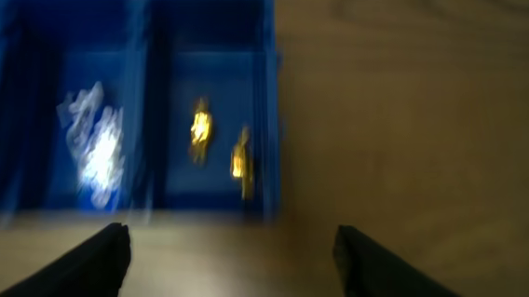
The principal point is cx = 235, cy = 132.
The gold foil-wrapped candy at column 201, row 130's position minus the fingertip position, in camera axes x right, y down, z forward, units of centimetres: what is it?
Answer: (-3.2, -3.2, 18.1)
